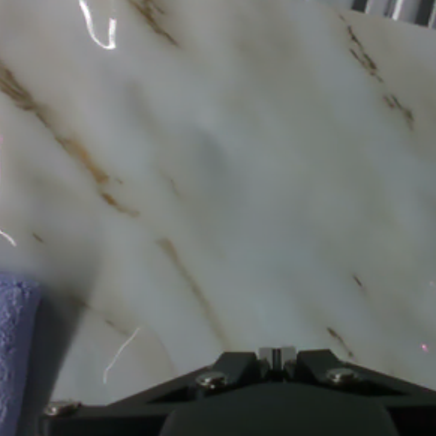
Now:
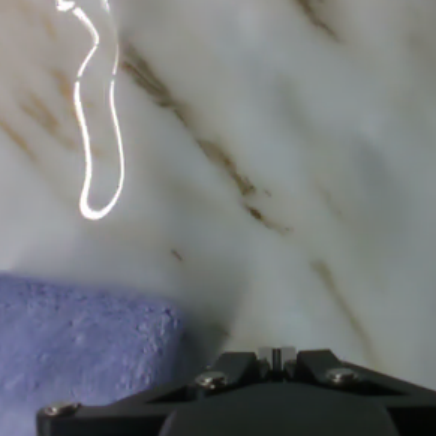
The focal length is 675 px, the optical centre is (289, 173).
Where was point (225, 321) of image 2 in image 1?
[83, 294]
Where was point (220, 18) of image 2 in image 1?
[75, 31]
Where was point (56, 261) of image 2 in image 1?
out of view
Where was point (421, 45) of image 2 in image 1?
[250, 48]
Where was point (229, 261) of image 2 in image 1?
[87, 242]
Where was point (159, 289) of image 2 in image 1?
[26, 269]
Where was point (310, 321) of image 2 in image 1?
[159, 291]
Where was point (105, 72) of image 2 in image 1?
out of view
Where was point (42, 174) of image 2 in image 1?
out of view
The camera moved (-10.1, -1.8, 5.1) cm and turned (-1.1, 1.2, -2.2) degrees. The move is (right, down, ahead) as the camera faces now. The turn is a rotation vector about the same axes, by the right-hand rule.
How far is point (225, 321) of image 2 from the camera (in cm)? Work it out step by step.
In image 1: (83, 294)
Lens distortion: small
With the camera's turn undone = (83, 294) rotated by (1.1, -1.2, 2.2) degrees = (64, 273)
Disparity in x = 64 - 225 = -161 px
Pixels from centre = 64 - 289 = -225 px
Depth = (focal length · move right - pixels from centre · move ahead) / disparity = (675 · (-10.1) - (-225) · 5.1) / (-161) = (-6817.5 - (-1147.5)) / (-161) = -5670 / (-161) = 35.2 cm
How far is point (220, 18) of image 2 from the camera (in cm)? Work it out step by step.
In image 1: (75, 31)
Lens distortion: small
With the camera's turn undone = (75, 31) rotated by (1.1, -1.2, 2.2) degrees = (64, 8)
Disparity in x = 64 - 220 = -156 px
Pixels from centre = 64 - 289 = -225 px
Depth = (focal length · move right - pixels from centre · move ahead) / disparity = (675 · (-10.1) - (-225) · 5.1) / (-156) = (-6817.5 - (-1147.5)) / (-156) = -5670 / (-156) = 36.3 cm
